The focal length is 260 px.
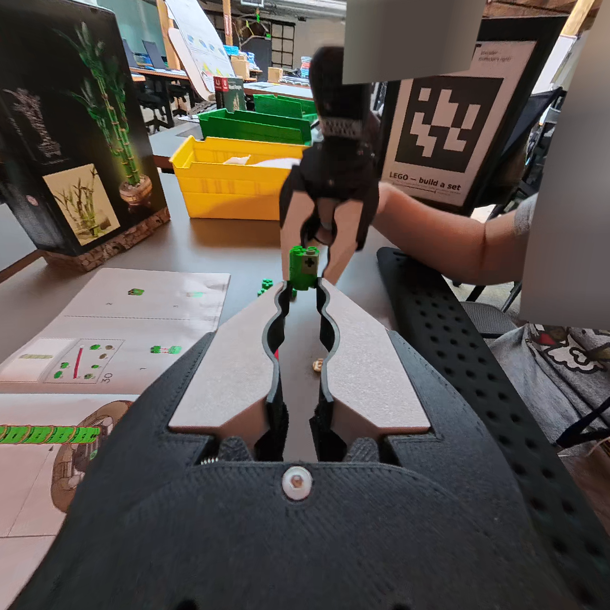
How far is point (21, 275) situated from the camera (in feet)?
1.084

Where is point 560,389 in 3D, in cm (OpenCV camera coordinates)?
(26.0, 8.6, 26.0)

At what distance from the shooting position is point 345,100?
0.195 meters

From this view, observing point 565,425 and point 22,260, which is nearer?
point 565,425

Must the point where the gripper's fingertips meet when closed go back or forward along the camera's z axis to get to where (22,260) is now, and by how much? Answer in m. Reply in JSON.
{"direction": "forward", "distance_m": 0.202}

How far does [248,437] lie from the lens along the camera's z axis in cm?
7.1

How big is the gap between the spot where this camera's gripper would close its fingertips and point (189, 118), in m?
1.407

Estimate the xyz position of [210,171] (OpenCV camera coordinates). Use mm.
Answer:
(-163, -231, 441)

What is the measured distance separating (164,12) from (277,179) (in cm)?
684.3

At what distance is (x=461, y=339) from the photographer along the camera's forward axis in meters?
0.299

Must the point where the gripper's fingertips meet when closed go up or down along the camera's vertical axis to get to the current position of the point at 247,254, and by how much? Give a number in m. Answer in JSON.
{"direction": "up", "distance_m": 0.069}

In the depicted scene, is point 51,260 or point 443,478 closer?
point 443,478

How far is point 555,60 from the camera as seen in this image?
8.518 ft

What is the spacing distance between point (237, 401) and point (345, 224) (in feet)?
0.671

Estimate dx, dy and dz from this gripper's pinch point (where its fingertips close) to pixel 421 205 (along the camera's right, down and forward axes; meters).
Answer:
(0.164, -0.125, 0.206)

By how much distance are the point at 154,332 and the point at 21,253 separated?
0.270 meters

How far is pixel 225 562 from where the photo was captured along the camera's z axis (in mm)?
41

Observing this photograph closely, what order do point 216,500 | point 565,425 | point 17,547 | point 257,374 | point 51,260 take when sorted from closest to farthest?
point 216,500, point 257,374, point 17,547, point 565,425, point 51,260

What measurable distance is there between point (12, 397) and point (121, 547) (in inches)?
10.68

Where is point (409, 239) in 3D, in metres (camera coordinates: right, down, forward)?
(0.153, -0.096, 0.376)

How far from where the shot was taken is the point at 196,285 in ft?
1.161

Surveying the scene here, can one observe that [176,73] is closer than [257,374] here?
No

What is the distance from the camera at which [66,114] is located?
0.285 meters

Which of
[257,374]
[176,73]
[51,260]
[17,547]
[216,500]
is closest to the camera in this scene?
[216,500]

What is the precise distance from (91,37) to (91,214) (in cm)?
19.5

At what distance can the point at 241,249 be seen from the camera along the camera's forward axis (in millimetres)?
434

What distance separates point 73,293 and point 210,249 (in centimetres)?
18.7
